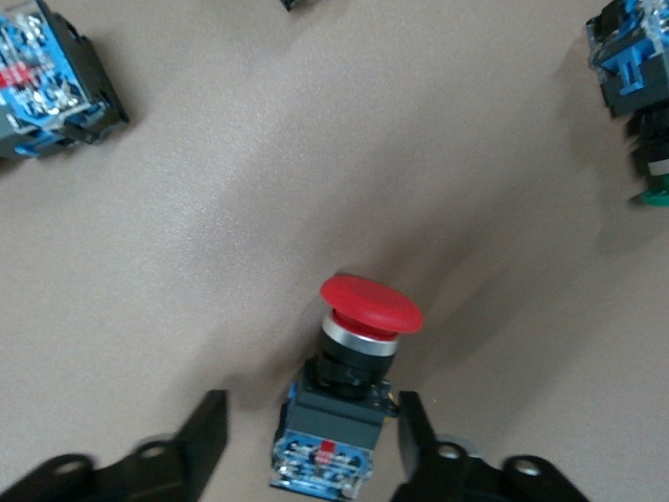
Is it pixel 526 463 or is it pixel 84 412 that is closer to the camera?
pixel 526 463

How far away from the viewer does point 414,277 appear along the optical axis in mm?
165

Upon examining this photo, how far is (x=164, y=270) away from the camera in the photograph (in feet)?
0.521

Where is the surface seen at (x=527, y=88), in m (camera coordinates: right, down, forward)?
(0.075, -0.066, 0.158)

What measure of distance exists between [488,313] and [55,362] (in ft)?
0.581

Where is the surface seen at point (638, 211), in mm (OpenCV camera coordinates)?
(125, -18, 168)

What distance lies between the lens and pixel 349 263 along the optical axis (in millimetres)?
163

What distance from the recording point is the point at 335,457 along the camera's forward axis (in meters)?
0.145

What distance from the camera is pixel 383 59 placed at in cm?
15.4

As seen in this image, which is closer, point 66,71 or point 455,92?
point 66,71

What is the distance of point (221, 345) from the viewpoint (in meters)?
0.164

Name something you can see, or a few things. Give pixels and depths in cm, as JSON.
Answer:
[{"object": "red-capped button", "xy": [368, 309], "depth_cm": 13.5}]

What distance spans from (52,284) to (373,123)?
0.140m

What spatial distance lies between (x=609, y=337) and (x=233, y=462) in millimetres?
171

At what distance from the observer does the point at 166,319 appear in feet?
0.529

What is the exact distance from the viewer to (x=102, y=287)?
158 millimetres

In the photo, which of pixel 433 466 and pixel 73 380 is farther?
pixel 73 380

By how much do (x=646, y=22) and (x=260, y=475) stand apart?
0.224 meters
